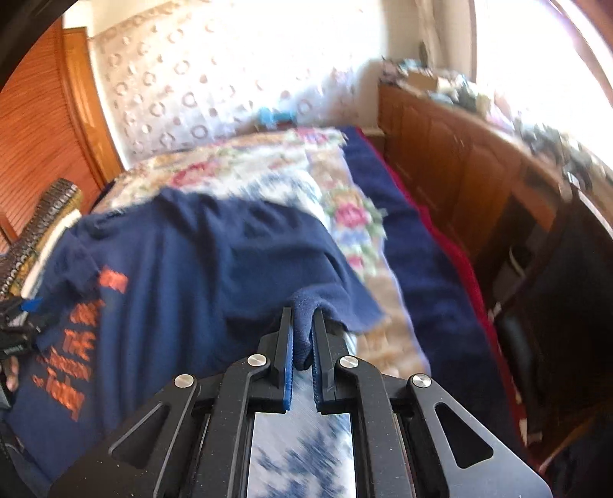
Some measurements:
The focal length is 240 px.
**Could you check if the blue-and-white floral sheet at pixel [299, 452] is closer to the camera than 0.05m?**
Nope.

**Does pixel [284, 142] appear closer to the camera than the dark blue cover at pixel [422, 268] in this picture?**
Nope.

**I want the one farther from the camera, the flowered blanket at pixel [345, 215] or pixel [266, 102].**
Pixel [266, 102].

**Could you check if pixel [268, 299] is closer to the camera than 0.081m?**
Nope.

